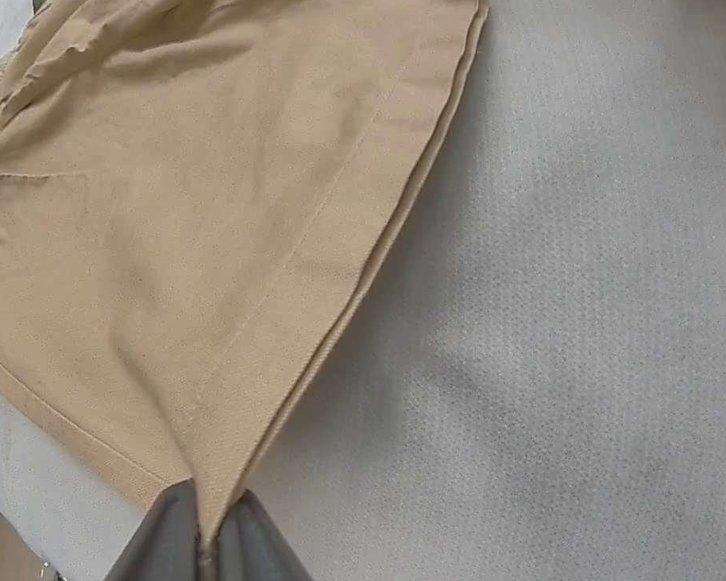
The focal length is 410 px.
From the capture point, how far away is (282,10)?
0.594 feet

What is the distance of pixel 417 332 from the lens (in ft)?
0.50

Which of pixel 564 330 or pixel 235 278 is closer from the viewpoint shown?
pixel 564 330

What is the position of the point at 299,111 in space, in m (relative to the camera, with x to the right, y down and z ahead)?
(-0.023, -0.075, 0.165)

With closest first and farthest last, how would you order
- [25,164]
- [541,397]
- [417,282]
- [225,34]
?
[541,397]
[417,282]
[225,34]
[25,164]

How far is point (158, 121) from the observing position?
0.20 meters

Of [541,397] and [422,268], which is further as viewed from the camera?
[422,268]

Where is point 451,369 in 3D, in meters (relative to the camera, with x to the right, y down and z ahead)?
(0.031, 0.026, 0.147)

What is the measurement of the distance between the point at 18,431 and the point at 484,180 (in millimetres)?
334

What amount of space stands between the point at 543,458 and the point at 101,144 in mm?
274

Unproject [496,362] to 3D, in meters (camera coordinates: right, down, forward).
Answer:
(0.045, 0.023, 0.142)

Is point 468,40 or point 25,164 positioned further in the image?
point 25,164

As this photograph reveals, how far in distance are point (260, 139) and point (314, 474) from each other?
0.14 meters

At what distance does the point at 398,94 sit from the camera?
5.90 inches

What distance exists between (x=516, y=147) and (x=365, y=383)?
0.10 m

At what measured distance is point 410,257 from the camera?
15.8 centimetres

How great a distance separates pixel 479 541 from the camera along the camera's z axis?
0.436 feet

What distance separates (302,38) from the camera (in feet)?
0.57

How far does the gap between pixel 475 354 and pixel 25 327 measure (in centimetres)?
24.7

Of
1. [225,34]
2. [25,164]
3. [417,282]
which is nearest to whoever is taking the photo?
[417,282]

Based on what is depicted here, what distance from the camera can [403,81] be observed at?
0.15 m

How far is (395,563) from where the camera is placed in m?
0.14

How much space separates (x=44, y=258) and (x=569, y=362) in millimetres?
285
